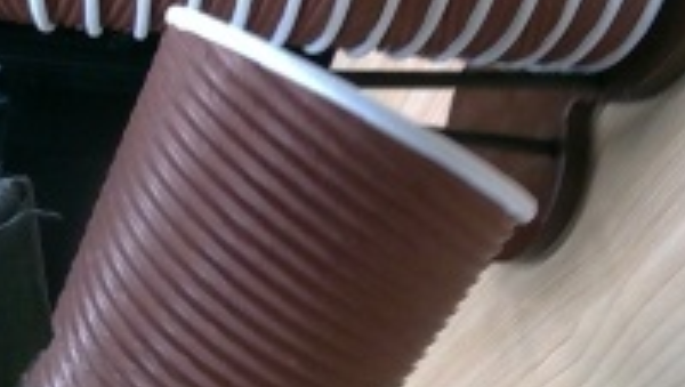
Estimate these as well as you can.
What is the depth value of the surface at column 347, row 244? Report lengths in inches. 5.0 in
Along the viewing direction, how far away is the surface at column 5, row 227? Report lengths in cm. 7.9 cm
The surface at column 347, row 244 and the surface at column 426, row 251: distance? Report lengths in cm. 1.6 cm
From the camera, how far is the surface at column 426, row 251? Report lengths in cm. 13.4 cm
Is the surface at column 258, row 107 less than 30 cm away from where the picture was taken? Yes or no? yes
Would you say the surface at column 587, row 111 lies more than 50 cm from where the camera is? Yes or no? no
